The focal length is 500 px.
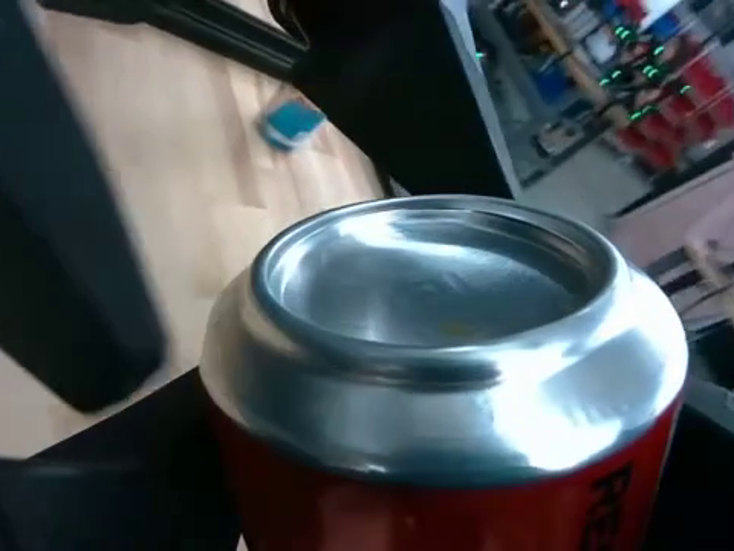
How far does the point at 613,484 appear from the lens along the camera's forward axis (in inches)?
2.14

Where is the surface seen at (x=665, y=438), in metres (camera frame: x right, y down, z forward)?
(0.036, 0.020, 0.059)

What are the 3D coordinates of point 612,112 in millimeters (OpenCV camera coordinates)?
(1598, -1060, 3149)

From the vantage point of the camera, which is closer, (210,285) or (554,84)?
(210,285)

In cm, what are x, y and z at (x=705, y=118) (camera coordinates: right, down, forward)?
(211.3, -97.7, 298.3)

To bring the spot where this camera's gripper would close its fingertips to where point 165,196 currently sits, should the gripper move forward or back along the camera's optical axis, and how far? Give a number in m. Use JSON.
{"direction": "forward", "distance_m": 0.285}

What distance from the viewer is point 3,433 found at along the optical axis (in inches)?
9.89

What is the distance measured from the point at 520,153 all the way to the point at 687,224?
3.919 feet

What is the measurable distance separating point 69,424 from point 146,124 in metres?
0.253

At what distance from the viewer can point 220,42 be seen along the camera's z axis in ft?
1.745

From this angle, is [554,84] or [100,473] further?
[554,84]

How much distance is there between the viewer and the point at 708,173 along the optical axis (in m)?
3.049

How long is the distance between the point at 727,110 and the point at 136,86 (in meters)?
3.567

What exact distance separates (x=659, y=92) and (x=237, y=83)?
130.55 inches

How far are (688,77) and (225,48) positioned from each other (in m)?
3.394

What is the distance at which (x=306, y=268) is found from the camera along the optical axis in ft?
0.241

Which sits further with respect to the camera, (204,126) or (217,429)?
(204,126)

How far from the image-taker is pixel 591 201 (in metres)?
3.547

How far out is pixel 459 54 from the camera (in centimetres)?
10.6

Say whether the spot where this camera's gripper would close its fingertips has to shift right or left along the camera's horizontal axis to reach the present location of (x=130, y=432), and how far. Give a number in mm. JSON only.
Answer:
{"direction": "left", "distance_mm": 45}

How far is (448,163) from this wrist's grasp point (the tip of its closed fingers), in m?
0.043

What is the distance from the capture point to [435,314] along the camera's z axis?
0.223 ft

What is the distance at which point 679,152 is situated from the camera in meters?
3.148

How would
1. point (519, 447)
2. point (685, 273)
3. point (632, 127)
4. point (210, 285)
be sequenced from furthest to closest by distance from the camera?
1. point (632, 127)
2. point (685, 273)
3. point (210, 285)
4. point (519, 447)

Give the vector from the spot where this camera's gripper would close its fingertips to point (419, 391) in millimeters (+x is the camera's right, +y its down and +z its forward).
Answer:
(-9, -6, -58)

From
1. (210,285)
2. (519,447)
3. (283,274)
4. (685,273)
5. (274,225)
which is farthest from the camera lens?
(685,273)

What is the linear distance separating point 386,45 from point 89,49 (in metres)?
0.406
